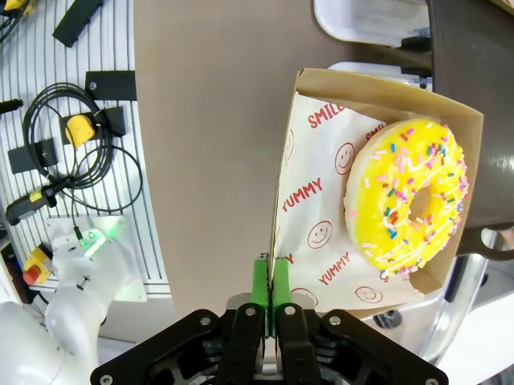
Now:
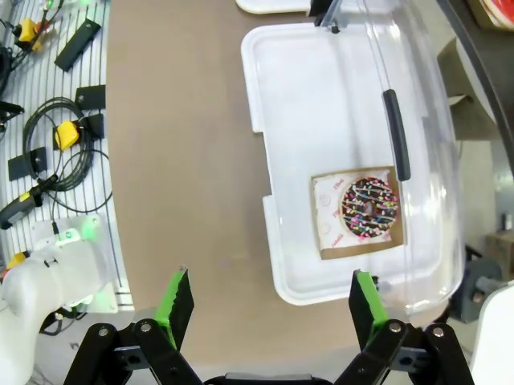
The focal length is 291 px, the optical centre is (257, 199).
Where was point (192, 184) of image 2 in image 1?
[244, 224]
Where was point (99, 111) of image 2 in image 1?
[118, 103]
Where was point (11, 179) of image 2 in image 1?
[14, 172]
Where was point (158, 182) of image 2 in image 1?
[208, 220]
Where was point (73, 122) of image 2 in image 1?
[85, 115]
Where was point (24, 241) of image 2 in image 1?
[38, 234]
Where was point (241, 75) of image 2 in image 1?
hidden
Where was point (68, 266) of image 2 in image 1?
[102, 277]
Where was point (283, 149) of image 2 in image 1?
hidden
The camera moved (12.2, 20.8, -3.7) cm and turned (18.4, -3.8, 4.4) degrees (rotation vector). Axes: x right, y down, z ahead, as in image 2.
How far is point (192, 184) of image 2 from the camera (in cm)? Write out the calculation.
Match in image 1: (244, 224)
Lens distortion: small
Corrected for the turn = (244, 224) rotated by (-18.4, 3.8, -4.4) degrees = (269, 325)
Parallax in y = 325 - 184 = 141 px
Pixels from centre = 325 - 199 = 126 px
Depth = (focal length × move down - pixels from centre × move ahead) / parallax = (291 × 20.8 - 126 × (-3.7)) / 141 = (6052.8 - (-466.2)) / 141 = 6519 / 141 = 46.2 cm
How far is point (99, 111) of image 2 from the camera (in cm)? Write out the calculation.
Match in image 1: (118, 103)
Lens distortion: too large to triangulate
Estimated depth ≈ 58.8 cm
